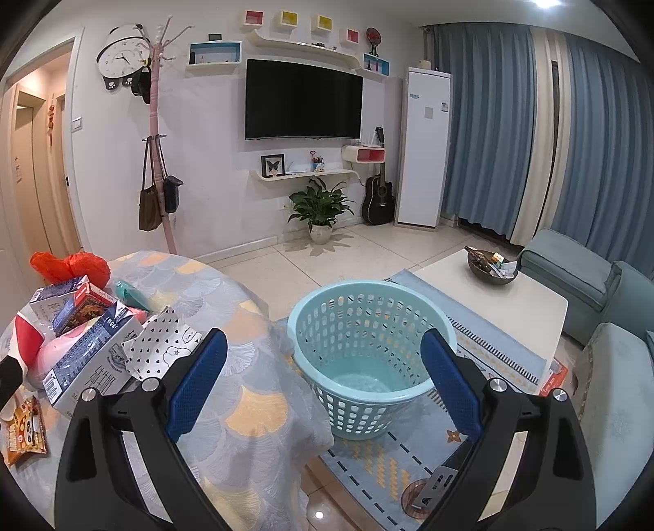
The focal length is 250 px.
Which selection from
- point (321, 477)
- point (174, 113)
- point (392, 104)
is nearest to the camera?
point (321, 477)

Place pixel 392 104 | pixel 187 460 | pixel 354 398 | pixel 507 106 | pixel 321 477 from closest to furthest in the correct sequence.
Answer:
pixel 187 460
pixel 354 398
pixel 321 477
pixel 507 106
pixel 392 104

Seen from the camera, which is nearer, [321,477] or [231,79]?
[321,477]

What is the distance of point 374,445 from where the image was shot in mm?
403

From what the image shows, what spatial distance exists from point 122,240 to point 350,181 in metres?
2.05

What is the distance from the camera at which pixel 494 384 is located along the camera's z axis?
0.207 ft

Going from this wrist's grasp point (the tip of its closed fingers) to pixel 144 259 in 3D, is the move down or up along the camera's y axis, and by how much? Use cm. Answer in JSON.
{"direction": "up", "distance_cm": 4.8}

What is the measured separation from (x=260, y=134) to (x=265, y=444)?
1.86m

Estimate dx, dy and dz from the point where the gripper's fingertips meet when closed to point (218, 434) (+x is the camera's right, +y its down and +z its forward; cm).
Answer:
(-8.7, 9.7, 2.4)

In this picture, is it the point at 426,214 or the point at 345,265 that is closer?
the point at 345,265

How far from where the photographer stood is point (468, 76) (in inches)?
71.22

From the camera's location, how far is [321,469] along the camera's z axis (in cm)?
36.0

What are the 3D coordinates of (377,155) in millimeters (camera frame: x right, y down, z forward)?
(493, -1063, 2241)

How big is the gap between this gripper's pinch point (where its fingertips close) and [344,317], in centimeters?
38.8

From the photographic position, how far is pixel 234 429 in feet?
0.52

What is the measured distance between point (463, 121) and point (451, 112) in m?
0.28

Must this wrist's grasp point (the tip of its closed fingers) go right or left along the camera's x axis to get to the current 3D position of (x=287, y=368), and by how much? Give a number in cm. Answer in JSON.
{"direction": "left", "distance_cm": 4.0}

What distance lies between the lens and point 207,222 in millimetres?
1711

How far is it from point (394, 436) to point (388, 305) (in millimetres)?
279

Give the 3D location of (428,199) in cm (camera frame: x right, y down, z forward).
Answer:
(106.4, -69.5, 242.8)

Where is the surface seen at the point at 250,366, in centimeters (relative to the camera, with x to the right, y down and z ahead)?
(-7.1, 9.4, 21.5)

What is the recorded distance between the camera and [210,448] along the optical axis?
140 mm

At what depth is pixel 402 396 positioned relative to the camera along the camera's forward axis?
0.27m

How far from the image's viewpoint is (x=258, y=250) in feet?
6.62

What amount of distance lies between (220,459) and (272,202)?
1977 millimetres

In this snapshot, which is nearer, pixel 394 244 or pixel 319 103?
pixel 319 103

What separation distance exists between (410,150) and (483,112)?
0.98 metres
